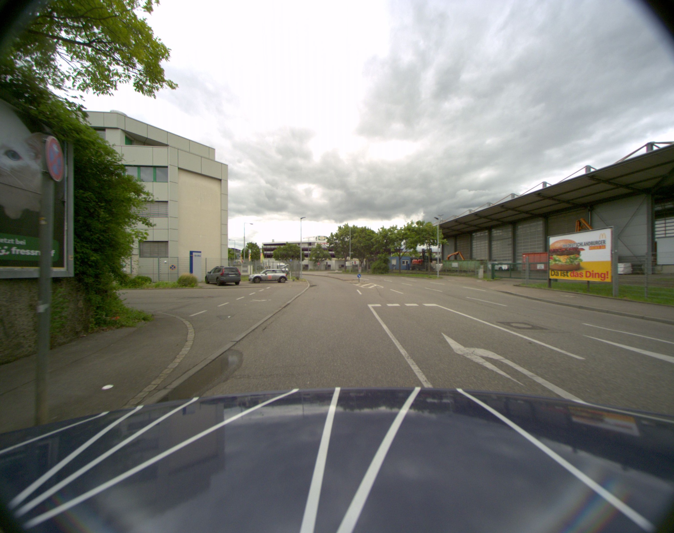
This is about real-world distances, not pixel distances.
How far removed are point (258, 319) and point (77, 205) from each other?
17.0 feet

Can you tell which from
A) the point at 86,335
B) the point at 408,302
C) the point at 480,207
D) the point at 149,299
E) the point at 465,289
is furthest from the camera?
the point at 480,207

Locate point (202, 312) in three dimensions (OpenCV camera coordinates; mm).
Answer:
(-5237, 1670, 9105)

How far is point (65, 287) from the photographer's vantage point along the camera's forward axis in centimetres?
480

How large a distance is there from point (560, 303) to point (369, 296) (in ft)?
28.0

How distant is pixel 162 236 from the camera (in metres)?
23.5

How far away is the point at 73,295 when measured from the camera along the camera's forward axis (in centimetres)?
499

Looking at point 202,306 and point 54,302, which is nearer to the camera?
point 54,302

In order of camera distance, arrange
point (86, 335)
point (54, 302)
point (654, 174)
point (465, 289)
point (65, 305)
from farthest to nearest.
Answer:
1. point (654, 174)
2. point (465, 289)
3. point (86, 335)
4. point (65, 305)
5. point (54, 302)

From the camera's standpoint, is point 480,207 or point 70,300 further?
point 480,207

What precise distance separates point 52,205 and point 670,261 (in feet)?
130

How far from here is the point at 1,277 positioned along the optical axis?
142 inches

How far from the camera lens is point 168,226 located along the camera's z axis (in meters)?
23.4

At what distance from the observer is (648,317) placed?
7.49m

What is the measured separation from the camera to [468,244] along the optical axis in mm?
48932

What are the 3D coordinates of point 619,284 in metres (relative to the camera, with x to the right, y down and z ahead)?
(16.00, 0.85, 13.49)

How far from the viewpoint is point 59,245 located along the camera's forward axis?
14.5 feet

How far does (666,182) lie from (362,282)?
29331mm

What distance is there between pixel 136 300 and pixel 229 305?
5.98 meters

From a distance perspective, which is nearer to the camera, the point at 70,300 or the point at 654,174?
the point at 70,300

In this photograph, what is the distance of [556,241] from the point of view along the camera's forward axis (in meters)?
14.3

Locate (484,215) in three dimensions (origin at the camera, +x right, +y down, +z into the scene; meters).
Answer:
(23.63, -8.63, 38.28)

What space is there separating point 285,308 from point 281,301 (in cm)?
193
